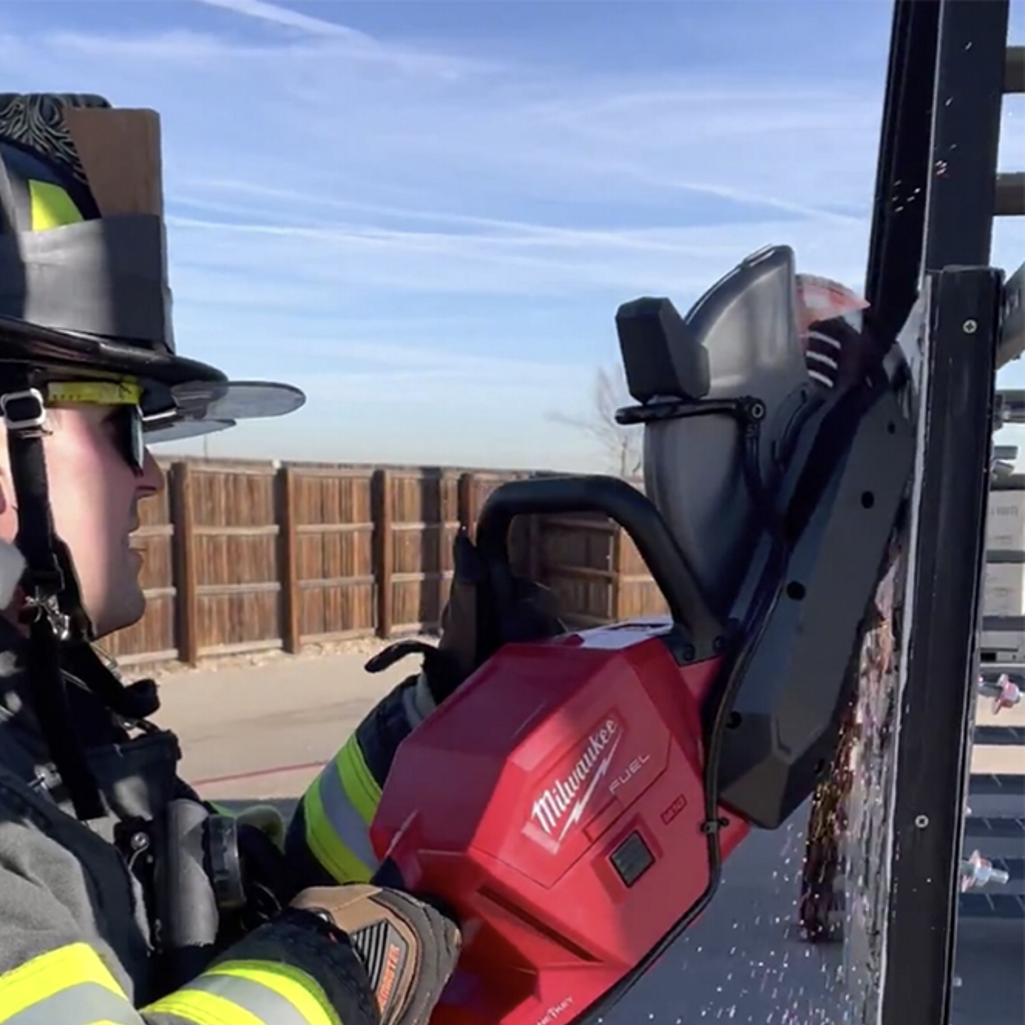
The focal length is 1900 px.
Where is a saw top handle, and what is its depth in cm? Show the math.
Pixel: (621, 514)
Opposite edges: (497, 487), (723, 622)
Span in the image = sqrt((723 - 497)^2 + (622 - 487)^2) = 263 px
Real span ≈ 17.7 cm
Depth = focal length * real span / span in the image = 1900 * 17.7 / 263 = 127.9 cm
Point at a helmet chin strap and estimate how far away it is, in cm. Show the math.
Pixel: (56, 604)
Opposite edges: (13, 372), (96, 817)
Span in the image = sqrt((96 - 13)^2 + (817 - 372)^2) = 453 px
Real span ≈ 26.9 cm
Depth = focal length * real span / span in the image = 1900 * 26.9 / 453 = 112.8 cm
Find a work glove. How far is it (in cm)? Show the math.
Pixel: (468, 622)
Opposite edges: (375, 672), (536, 582)
Span in the image = sqrt((536 - 375)^2 + (672 - 582)^2) = 184 px
Real span ≈ 13.6 cm
Depth = focal length * real span / span in the image = 1900 * 13.6 / 184 = 140.4 cm
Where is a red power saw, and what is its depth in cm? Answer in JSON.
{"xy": [647, 710], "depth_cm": 125.3}
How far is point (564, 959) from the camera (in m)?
1.231
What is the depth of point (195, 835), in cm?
116.5
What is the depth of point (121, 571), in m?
1.206
